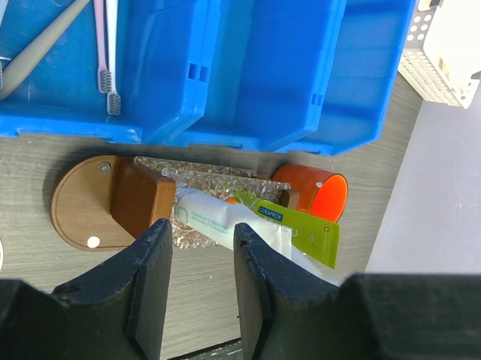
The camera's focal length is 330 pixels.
[request] Would the gripper have to move left or right to meet the orange mug?
A. right
B. left
[reply] A
[request] What is the forward (approach-axis) distance from the jaw tips to the beige toothbrush near (19, 68)?
A. 161 mm
B. 257 mm
[reply] A
[request] What's the range from the camera to the orange mug?
A. 442 mm
B. 101 mm
C. 924 mm
D. 212 mm
[reply] A
